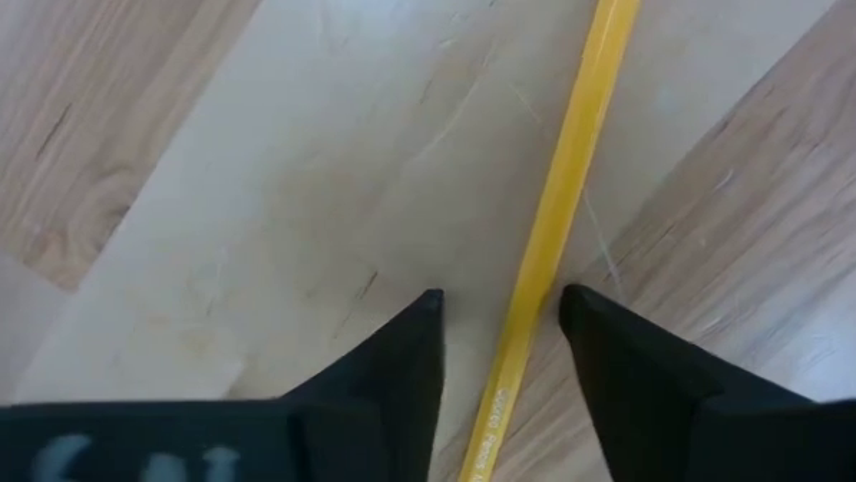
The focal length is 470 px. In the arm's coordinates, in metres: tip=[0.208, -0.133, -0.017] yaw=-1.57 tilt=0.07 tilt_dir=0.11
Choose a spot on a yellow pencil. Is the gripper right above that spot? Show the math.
Yellow pencil: at (562, 202)
Spot straight below the gripper: (506, 309)
Offset right in the picture ≈ 0.011 m
Offset up in the picture ≈ 0.026 m
Picture right, in the arm's axes = (cos(yaw), sin(yaw)) = (cos(-1.57), sin(-1.57)) = (0.001, -1.000)
Picture up, in the arm's axes = (-sin(yaw), cos(yaw)) = (1.000, 0.001)
Move = offset right · picture right + offset up · picture up = 0.011 · (0.001, -1.000) + 0.026 · (1.000, 0.001) = (0.026, -0.011) m
Target = tip + move = (0.208, -0.133) + (0.026, -0.011) = (0.234, -0.144) m
Length of the move = √(0.026² + (-0.011)²) = 0.028 m
Lined up (within 0.02 m)? 0.028 ≥ 0.02, so no
